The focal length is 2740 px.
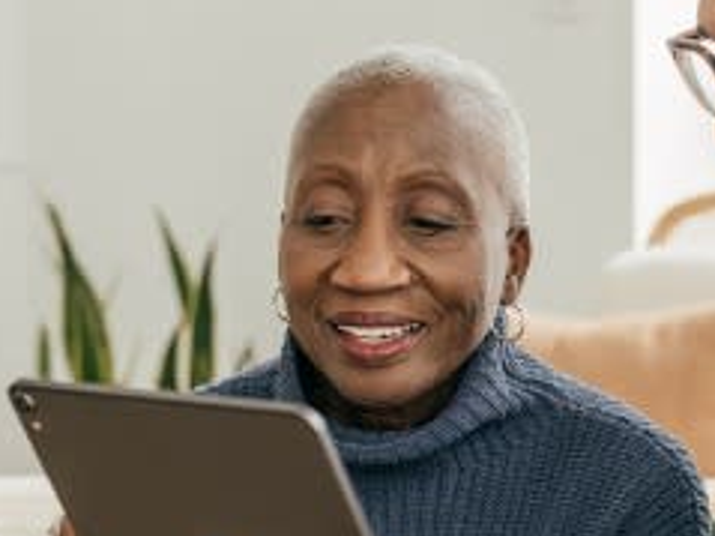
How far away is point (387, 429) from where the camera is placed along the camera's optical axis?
6.24ft

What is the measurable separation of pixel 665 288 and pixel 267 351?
185 centimetres

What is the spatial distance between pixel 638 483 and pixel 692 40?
1.25ft

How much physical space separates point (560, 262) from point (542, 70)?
33 centimetres

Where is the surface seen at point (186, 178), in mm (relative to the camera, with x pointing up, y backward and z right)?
(176, -5400, -335)

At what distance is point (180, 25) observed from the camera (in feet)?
17.7

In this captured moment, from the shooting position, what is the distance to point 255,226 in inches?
207

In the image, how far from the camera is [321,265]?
1.84m

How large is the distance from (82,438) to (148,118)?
4.02m

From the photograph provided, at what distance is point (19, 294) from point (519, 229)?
401cm

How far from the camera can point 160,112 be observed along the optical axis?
5.45 m

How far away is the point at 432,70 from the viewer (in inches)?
73.7

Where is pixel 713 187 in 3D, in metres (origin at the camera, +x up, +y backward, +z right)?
(0.14, -4.62, 0.60)

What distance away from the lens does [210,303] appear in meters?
4.86

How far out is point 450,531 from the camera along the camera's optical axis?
6.13 ft

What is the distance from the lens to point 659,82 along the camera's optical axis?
4563mm

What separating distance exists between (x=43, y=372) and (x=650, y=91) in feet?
4.18

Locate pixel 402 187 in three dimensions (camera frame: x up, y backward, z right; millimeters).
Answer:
(54, -1839, 30)
